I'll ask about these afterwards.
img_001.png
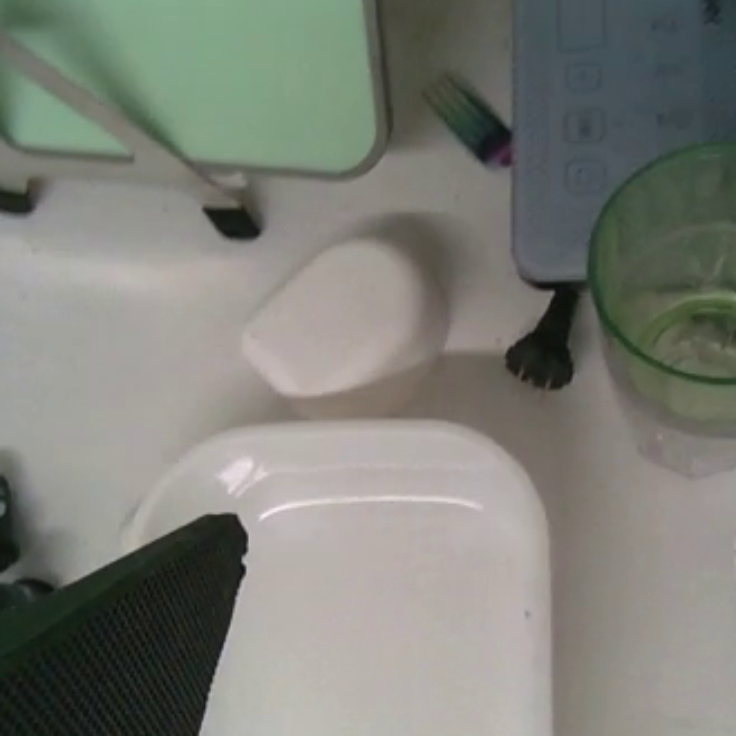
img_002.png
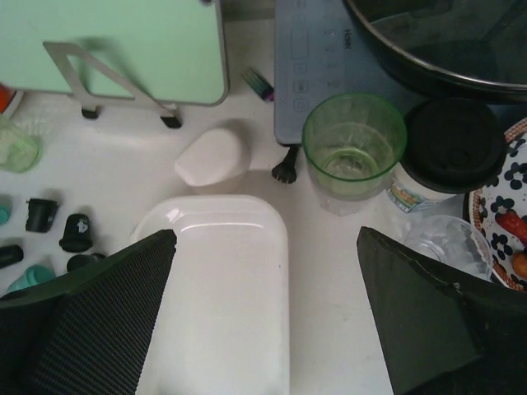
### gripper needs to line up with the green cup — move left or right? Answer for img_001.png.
Right

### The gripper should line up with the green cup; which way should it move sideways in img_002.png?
Right

